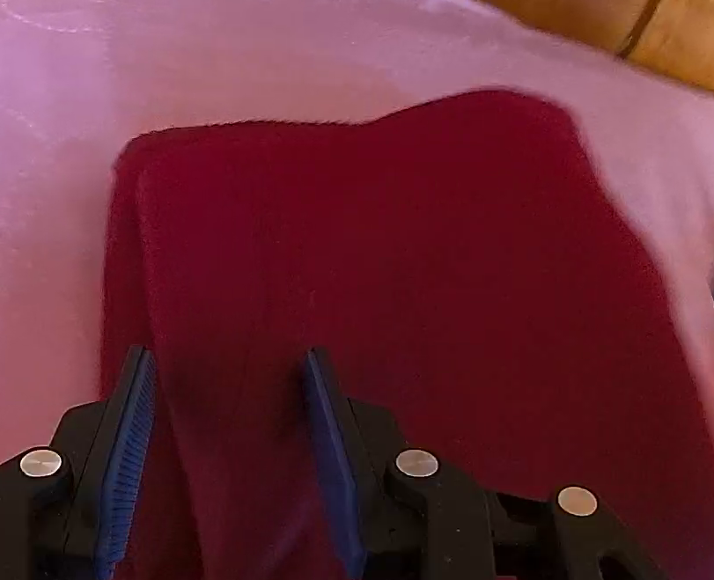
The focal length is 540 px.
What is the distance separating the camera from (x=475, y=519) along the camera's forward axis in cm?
7.2

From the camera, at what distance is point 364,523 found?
76mm

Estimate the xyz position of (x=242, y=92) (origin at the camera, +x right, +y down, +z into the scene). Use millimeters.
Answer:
(-63, -112, 288)

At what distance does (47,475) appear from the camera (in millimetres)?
66

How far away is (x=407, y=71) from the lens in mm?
349

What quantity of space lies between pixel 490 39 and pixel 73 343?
0.407m

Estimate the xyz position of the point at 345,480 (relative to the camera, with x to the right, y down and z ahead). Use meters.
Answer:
(-0.001, 0.031, 0.085)

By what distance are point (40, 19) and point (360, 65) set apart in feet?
0.710

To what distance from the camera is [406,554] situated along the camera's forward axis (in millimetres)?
72

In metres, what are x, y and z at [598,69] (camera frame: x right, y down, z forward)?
(0.256, -0.207, 0.478)

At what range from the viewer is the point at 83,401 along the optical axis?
6.87 inches

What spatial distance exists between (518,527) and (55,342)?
0.173 metres

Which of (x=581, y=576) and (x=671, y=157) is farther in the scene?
(x=671, y=157)

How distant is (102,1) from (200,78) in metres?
0.112

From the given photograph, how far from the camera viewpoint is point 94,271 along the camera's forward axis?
0.663 ft

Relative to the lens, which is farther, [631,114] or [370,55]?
[631,114]

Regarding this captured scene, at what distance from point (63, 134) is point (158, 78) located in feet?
0.227

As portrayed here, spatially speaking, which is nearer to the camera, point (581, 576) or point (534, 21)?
point (581, 576)

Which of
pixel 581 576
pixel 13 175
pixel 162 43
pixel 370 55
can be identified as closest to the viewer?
pixel 581 576

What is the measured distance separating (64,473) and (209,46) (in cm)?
30.1

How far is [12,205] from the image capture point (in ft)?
0.663

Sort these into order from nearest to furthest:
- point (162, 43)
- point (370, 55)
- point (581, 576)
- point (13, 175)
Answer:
1. point (581, 576)
2. point (13, 175)
3. point (162, 43)
4. point (370, 55)

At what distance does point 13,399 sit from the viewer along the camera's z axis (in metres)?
0.164
